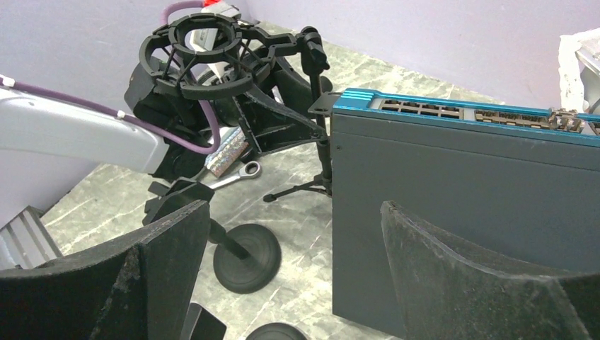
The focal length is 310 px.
Between the spot at <113, 75> and the spot at <34, 71>, the object deeper in the scene is the spot at <113, 75>.
Of the spot at <491, 37> and the spot at <24, 262>, nearest the camera position is the spot at <491, 37>.
The distance between the lens and the spot at <479, 142> is 20.1 centimeters.
The estimated depth of the spot at <66, 89> from the camera is 60.2 centimeters.
The range from the camera to the spot at <446, 211> is 24.1 centimeters.
As the crow flies, the spot at <66, 89> to the spot at <479, 142> is 72.7 centimeters.
